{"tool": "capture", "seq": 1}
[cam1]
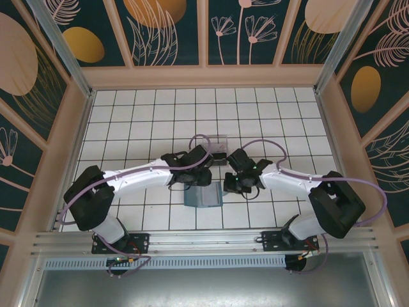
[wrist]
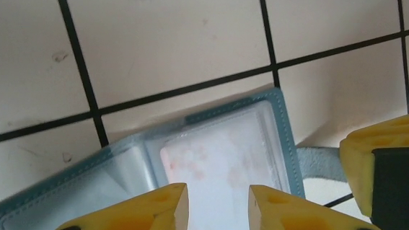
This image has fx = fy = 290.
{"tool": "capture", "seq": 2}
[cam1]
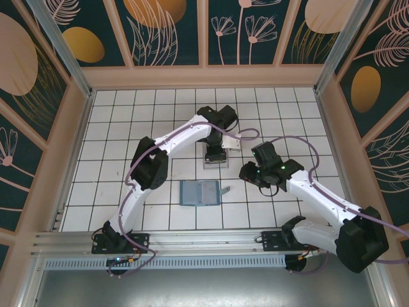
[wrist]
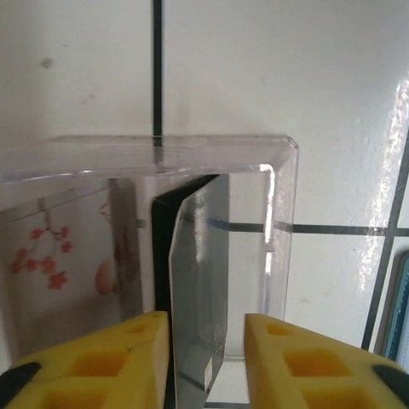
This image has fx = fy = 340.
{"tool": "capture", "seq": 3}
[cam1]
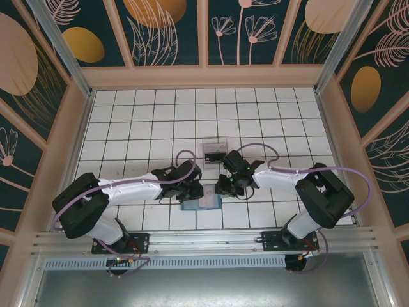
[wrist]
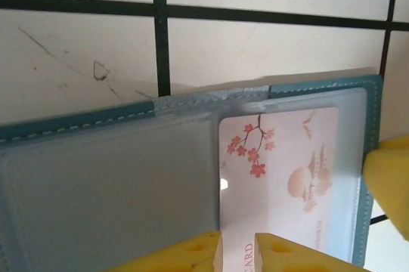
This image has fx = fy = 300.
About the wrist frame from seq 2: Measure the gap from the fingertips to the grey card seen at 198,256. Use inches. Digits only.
0.9
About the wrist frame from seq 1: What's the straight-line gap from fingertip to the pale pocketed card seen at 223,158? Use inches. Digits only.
2.3
